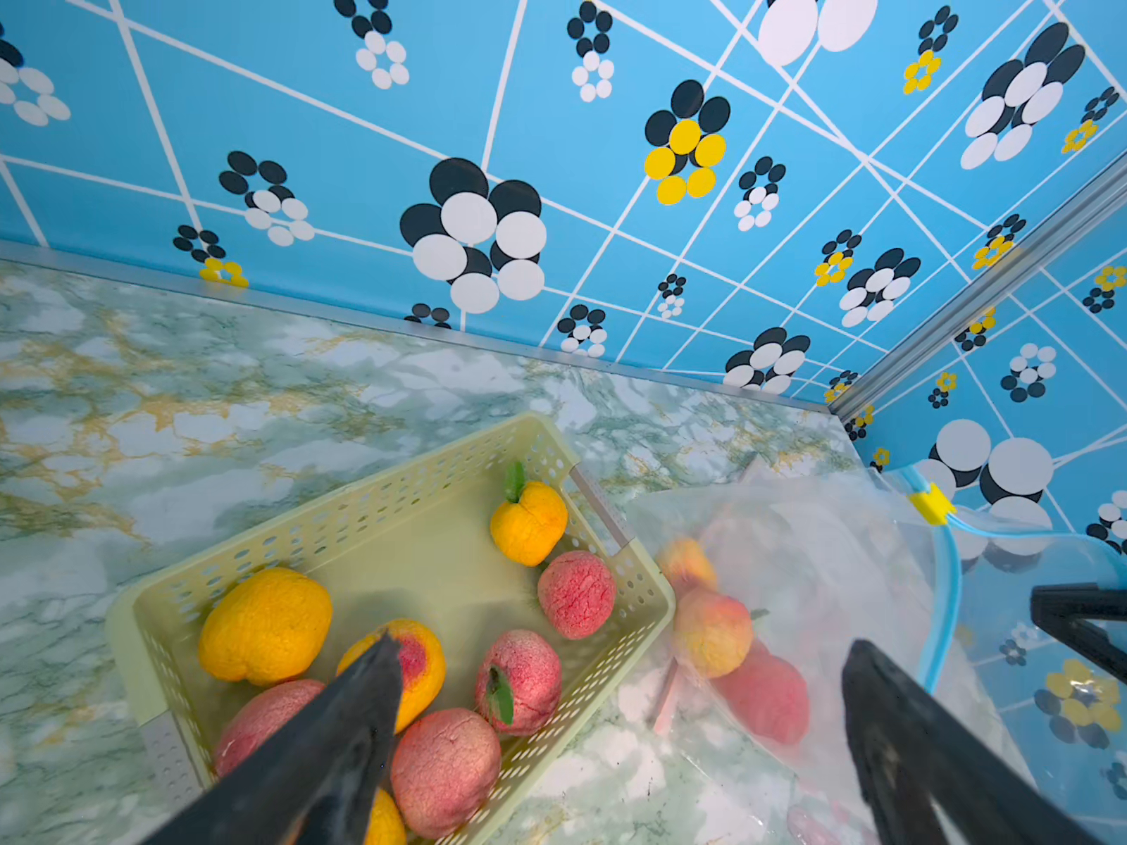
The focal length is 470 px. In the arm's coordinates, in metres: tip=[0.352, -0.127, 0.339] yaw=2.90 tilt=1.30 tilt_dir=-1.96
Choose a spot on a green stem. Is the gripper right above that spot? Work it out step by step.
Green stem: pixel (516, 482)
Spot straight below the gripper: (370, 831)
Error right in the picture: about 0.041 m
Error up in the picture: about 0.224 m
Picture right, in the arm's axes = (cos(yaw), sin(yaw)) = (cos(2.90), sin(2.90)) = (-0.971, 0.239)
Picture up, in the arm's axes = (-sin(yaw), cos(yaw)) = (-0.239, -0.971)
Move = error right * picture right + error up * picture up = 0.041 * (-0.971, 0.239) + 0.224 * (-0.239, -0.971) = (-0.093, -0.208) m
Goal = tip + move = (0.352, -0.127) + (-0.093, -0.208) = (0.259, -0.335) m
Distance to move = sqrt((-0.093)^2 + (-0.208)^2) = 0.228 m
Lined up (within 0.02 m)? 0.228 >= 0.02, so no
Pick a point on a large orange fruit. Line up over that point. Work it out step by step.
Large orange fruit: pixel (266, 625)
Spot straight below the gripper: (370, 831)
Error right in the picture: about -0.098 m
Error up in the picture: about 0.083 m
Picture right, in the arm's axes = (cos(yaw), sin(yaw)) = (cos(2.90), sin(2.90)) = (-0.971, 0.239)
Picture up, in the arm's axes = (-sin(yaw), cos(yaw)) = (-0.239, -0.971)
Move = error right * picture right + error up * picture up = -0.098 * (-0.971, 0.239) + 0.083 * (-0.239, -0.971) = (0.075, -0.104) m
Goal = tip + move = (0.352, -0.127) + (0.075, -0.104) = (0.427, -0.231) m
Distance to move = sqrt(0.075^2 + (-0.104)^2) = 0.128 m
Lined up before moving (within 0.02 m)? 0.128 >= 0.02, so no
